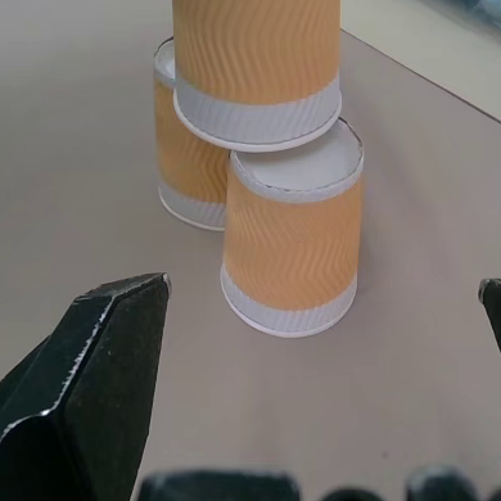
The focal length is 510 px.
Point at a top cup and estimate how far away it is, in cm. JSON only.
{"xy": [254, 16], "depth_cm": 17.1}
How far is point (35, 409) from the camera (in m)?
0.057
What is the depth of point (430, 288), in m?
0.262
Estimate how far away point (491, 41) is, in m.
0.444
